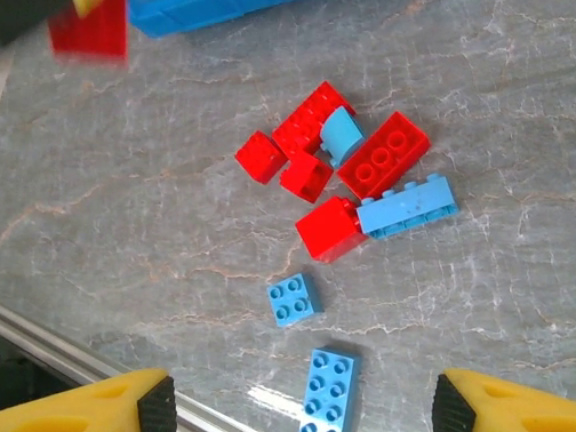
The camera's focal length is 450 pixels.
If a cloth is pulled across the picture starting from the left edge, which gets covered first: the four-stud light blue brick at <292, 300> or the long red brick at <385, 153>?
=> The four-stud light blue brick
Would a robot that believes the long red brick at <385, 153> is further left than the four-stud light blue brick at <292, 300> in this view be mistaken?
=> Yes
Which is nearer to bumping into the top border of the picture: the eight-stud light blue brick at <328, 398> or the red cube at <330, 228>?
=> The red cube
